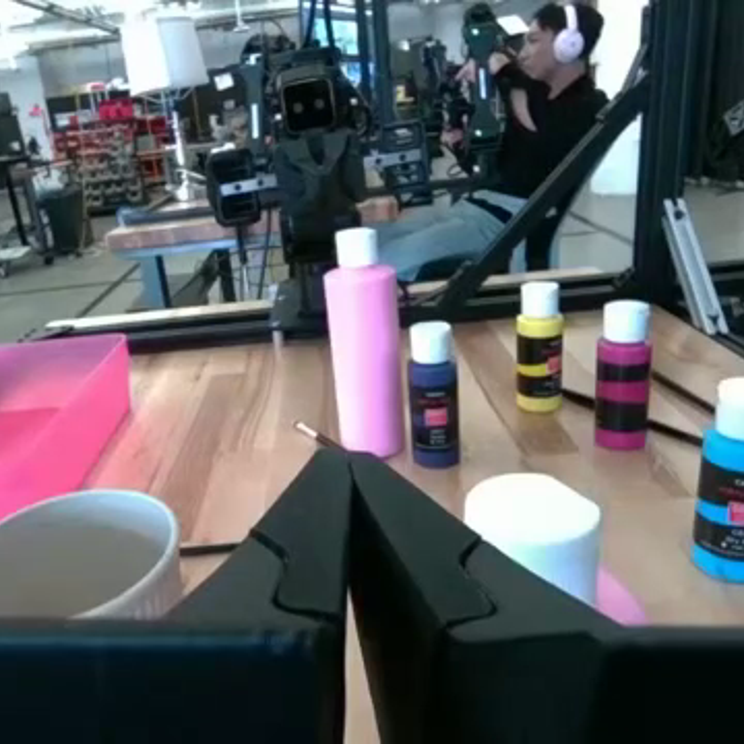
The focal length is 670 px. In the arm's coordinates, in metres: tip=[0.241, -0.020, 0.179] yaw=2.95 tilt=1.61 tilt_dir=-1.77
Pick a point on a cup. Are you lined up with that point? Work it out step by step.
Cup: at (77, 559)
Where the gripper would land if lowered vertically: below the picture
Gap right in the picture ~ -0.110 m
Gap up in the picture ~ 0.147 m
Picture right, in the arm's axes = (cos(yaw), sin(yaw)) = (cos(2.95), sin(2.95)) = (-0.982, 0.190)
Picture up, in the arm's axes = (-sin(yaw), cos(yaw)) = (-0.190, -0.982)
Move = gap right * picture right + gap up * picture up = -0.110 * (-0.982, 0.190) + 0.147 * (-0.190, -0.982) = (0.080, -0.165) m
Target = tip + move = (0.241, -0.020) + (0.080, -0.165) = (0.321, -0.185) m
Distance to move = sqrt(0.080**2 + (-0.165)**2) = 0.183 m
Lined up (within 0.02 m)? 0.183 >= 0.02, so no
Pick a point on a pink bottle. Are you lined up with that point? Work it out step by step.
Pink bottle: at (360, 308)
Where the gripper would land if lowered vertically: below the picture
Gap right in the picture ~ 0.036 m
Gap up in the picture ~ 0.364 m
Picture right, in the arm's axes = (cos(yaw), sin(yaw)) = (cos(2.95), sin(2.95)) = (-0.982, 0.190)
Picture up, in the arm's axes = (-sin(yaw), cos(yaw)) = (-0.190, -0.982)
Move = gap right * picture right + gap up * picture up = 0.036 * (-0.982, 0.190) + 0.364 * (-0.190, -0.982) = (-0.105, -0.351) m
Target = tip + move = (0.241, -0.020) + (-0.105, -0.351) = (0.136, -0.371) m
Distance to move = sqrt((-0.105)**2 + (-0.351)**2) = 0.366 m
Lined up (within 0.02 m)? 0.366 >= 0.02, so no
